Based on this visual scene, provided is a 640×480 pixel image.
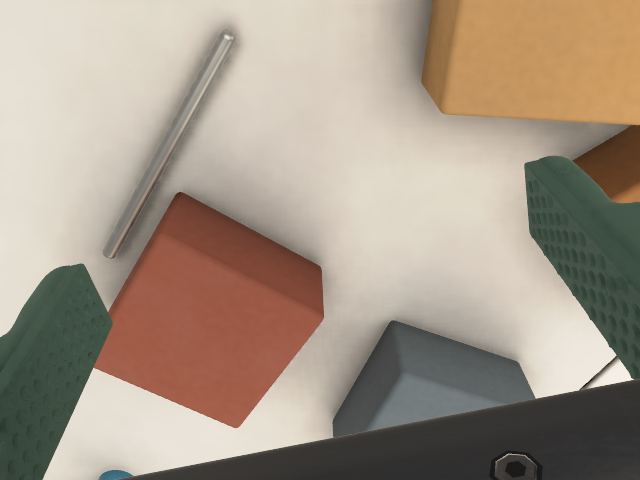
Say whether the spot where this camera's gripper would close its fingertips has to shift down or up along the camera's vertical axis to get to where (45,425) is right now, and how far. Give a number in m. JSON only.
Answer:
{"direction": "down", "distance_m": 0.035}

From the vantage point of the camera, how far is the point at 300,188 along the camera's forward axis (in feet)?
1.041

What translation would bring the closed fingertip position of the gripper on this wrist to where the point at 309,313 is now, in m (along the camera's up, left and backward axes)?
(-0.034, 0.002, -0.143)

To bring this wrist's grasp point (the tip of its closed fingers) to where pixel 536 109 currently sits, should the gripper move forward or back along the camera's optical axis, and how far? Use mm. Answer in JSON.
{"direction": "forward", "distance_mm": 96}

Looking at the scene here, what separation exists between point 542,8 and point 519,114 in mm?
41

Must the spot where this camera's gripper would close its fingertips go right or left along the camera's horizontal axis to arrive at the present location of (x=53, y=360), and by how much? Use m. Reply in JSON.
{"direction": "left", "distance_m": 0.053}

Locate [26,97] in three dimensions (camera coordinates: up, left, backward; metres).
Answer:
(0.069, 0.141, -0.291)

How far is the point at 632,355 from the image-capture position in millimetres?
101

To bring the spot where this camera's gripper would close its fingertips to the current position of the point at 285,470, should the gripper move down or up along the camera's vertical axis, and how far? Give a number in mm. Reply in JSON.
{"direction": "down", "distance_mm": 22}

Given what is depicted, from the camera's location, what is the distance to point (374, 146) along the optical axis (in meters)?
0.307

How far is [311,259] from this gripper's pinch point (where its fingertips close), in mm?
186

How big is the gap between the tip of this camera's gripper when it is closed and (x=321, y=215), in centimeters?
17.3

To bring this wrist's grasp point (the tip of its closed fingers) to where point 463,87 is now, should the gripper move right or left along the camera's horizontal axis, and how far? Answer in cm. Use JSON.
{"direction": "right", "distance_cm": 6.1}

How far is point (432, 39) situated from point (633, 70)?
0.271 feet

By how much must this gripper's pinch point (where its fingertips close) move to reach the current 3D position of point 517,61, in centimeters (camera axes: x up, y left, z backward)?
(7.2, -8.1, -8.6)

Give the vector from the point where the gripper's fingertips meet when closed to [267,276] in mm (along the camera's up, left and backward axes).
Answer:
(-16, 22, -143)

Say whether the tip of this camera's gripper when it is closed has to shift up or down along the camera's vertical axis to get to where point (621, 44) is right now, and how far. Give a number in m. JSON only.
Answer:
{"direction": "up", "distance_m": 0.078}

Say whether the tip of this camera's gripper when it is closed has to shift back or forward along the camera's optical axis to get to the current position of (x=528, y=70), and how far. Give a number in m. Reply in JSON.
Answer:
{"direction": "forward", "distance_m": 0.088}

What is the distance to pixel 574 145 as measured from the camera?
0.309 meters

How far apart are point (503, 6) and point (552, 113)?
0.049 meters
